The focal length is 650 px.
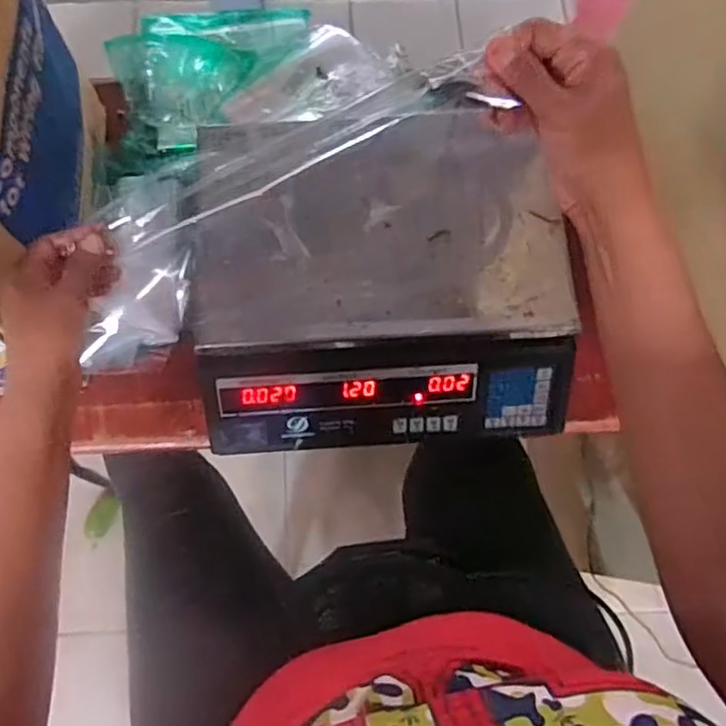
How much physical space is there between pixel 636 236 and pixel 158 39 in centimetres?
58.8

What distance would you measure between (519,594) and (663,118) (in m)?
0.51

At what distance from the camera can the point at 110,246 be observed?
45.8 cm

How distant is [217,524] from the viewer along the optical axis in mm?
722

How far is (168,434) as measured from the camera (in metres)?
0.65

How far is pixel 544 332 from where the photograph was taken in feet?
1.89

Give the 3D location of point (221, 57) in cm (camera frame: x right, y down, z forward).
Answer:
(-17.1, -36.6, 73.0)

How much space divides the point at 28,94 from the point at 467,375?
1.427ft

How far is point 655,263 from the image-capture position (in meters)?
0.36

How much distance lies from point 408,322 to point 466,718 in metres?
0.34

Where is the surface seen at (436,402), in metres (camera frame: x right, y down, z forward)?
(0.066, 0.035, 0.623)

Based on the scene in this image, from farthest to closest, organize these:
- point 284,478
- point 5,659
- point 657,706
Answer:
1. point 284,478
2. point 5,659
3. point 657,706

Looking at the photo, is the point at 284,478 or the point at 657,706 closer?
the point at 657,706

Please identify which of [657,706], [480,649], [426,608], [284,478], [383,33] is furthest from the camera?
[383,33]

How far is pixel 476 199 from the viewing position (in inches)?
23.34

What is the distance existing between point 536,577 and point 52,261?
1.953 ft

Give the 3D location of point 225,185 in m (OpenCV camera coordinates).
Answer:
(-0.132, -0.170, 0.590)

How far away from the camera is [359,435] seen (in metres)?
0.63

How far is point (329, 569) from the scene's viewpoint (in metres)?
0.53

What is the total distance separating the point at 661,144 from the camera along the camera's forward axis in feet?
1.86

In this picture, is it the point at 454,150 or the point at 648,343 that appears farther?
the point at 454,150

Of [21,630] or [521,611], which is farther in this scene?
[521,611]

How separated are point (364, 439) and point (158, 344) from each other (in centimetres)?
23.8
